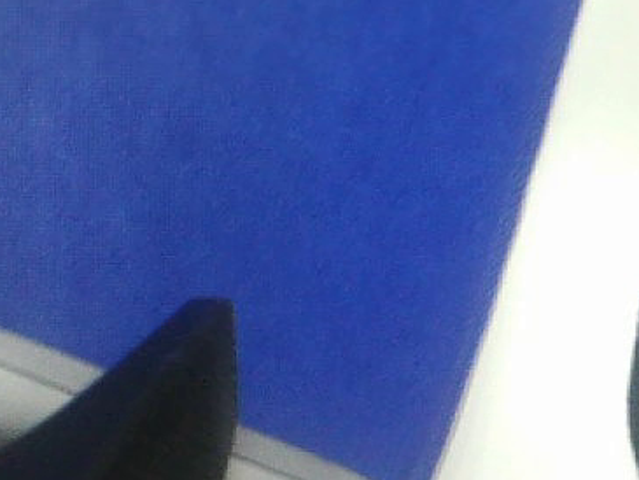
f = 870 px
**Tell me if the towel near (219,37) is on the left or right side of the fingertips as seen in the image.
Options: left | right**
left

**With a forward move of 30cm, do the fingertips end up short of where they'd be level with the towel near (219,37)?
Options: No | Yes**
No

